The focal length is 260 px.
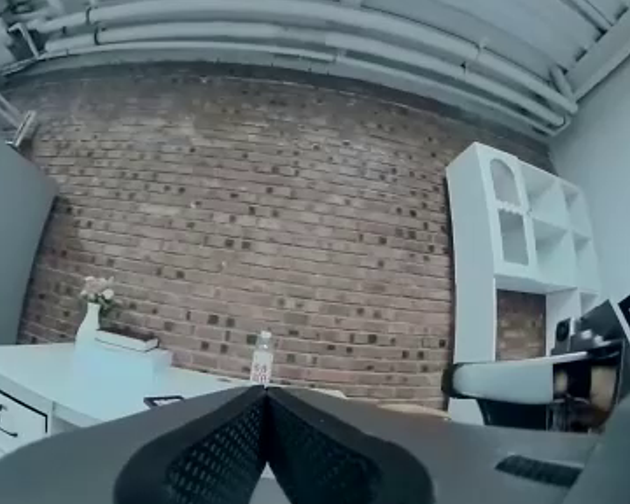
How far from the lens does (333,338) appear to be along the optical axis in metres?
1.158

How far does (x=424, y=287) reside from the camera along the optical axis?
4.292 ft

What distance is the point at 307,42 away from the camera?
1.323 m

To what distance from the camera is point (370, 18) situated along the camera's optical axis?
1169 millimetres

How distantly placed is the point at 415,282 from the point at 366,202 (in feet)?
1.558

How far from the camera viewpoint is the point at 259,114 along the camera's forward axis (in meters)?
1.380

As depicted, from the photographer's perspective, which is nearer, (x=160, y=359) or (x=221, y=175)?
(x=160, y=359)

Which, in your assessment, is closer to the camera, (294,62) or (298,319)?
(298,319)

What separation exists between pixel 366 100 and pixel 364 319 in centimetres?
132.4

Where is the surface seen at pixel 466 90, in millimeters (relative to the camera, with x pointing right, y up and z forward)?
(1075, 1093, 1568)

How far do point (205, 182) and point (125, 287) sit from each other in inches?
25.48

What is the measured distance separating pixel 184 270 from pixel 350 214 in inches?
33.35

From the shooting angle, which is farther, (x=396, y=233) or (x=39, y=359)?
(x=396, y=233)

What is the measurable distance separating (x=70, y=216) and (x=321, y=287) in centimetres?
135.9

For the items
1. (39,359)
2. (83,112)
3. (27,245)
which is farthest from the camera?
(83,112)

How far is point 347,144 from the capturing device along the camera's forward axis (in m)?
1.432

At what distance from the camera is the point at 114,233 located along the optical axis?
106.1 centimetres

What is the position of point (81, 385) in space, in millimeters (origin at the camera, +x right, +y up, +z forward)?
(-612, -373, 497)

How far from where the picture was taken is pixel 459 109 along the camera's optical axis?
68.13 inches

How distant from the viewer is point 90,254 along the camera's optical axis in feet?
3.310

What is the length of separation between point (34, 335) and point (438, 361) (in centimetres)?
203.8

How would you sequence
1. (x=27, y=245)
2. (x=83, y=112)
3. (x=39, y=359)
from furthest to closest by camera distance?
(x=83, y=112) → (x=27, y=245) → (x=39, y=359)

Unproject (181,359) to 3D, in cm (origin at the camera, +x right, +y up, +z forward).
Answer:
(-56.6, -47.5, 100.0)
